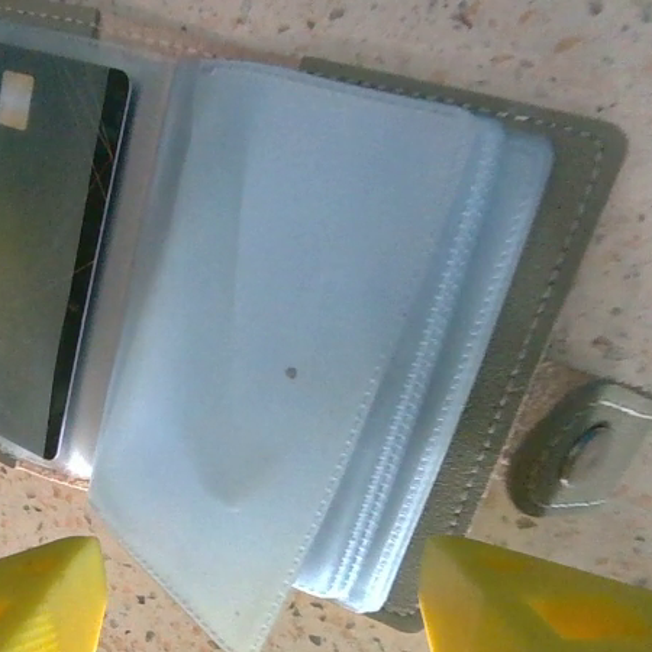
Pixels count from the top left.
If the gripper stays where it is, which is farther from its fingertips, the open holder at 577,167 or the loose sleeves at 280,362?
open holder
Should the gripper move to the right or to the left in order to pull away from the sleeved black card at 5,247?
right
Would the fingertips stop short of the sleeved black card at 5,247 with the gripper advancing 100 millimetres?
no
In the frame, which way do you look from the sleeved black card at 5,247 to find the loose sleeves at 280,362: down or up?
down
